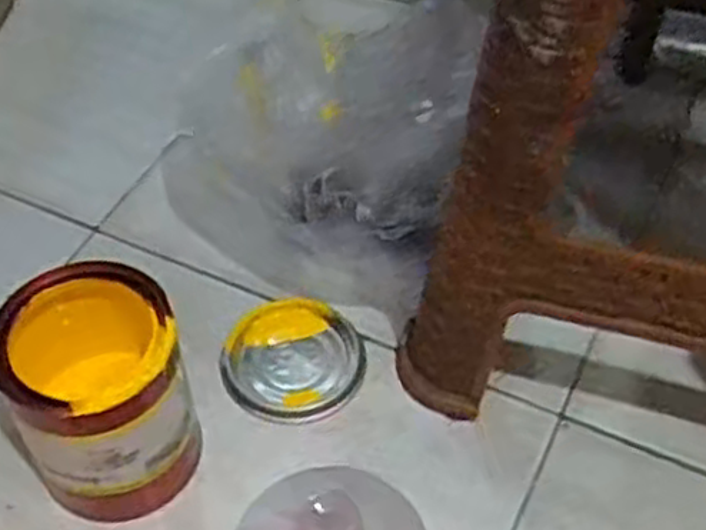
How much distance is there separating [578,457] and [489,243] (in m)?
0.177

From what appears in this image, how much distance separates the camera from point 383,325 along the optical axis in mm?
723

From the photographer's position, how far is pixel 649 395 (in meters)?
0.688

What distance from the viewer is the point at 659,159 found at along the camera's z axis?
2.845 ft

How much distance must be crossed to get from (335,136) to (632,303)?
0.218m

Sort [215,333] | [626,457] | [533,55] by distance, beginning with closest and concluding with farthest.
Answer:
[533,55]
[626,457]
[215,333]

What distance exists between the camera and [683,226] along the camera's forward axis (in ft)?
2.839

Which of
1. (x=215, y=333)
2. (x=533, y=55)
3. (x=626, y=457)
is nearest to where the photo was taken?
(x=533, y=55)

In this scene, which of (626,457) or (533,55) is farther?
(626,457)

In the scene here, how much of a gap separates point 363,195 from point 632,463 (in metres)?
0.250

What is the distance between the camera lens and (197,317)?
0.732 m

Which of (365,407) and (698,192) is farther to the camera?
(698,192)

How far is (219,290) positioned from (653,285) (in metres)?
0.333

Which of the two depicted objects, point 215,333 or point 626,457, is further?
point 215,333

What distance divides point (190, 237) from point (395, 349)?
0.200m

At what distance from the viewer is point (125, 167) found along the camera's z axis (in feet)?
2.766

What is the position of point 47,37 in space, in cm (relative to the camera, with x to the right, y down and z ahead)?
(-30.7, -22.9, 95.5)

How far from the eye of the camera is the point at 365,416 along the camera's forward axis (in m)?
0.676

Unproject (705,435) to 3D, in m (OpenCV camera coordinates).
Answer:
(0.234, 0.113, 0.658)

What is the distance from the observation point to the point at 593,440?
66.3 cm

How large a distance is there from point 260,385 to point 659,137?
1.400ft

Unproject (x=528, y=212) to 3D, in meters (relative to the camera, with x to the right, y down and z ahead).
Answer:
(0.097, -0.029, 0.544)

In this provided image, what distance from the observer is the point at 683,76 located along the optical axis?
87.8 centimetres
